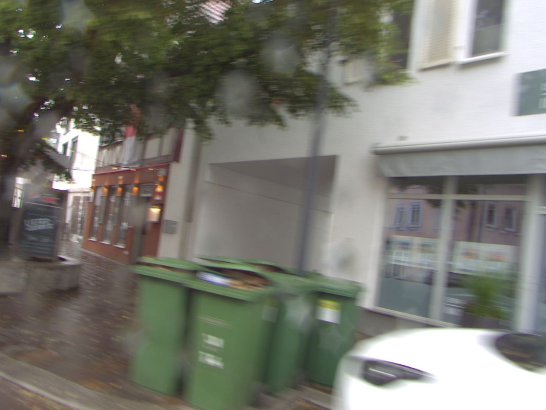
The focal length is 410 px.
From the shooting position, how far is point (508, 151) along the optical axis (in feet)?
20.0

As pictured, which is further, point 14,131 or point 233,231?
point 233,231

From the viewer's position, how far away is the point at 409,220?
389 inches

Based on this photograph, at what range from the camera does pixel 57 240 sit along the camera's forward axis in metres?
7.19

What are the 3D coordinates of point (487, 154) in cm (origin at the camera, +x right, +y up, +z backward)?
(304, 67, -625)

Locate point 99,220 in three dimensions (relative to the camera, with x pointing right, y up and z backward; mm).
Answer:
(-6435, -527, -14575)

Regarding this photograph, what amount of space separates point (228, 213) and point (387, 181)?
5015 mm

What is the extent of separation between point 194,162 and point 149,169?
1.47 metres

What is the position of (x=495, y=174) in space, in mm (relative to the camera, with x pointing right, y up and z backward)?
(3109, 410, -6162)

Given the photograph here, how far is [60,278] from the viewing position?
6586 mm

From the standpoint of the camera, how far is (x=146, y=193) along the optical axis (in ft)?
38.9

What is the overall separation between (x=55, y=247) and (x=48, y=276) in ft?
3.09

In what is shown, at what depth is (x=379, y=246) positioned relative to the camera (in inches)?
292

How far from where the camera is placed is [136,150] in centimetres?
1268

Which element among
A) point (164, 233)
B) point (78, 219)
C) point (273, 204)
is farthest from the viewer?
point (78, 219)

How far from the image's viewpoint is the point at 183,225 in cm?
1116

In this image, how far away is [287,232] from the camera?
42.3ft

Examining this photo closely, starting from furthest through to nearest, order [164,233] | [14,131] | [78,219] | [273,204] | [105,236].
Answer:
[78,219], [105,236], [273,204], [164,233], [14,131]

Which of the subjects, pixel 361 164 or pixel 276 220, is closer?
pixel 361 164

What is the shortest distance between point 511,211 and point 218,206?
7.21 m

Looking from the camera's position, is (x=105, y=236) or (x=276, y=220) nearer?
(x=276, y=220)

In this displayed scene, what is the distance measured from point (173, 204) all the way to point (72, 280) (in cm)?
429

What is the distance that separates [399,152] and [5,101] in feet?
22.9
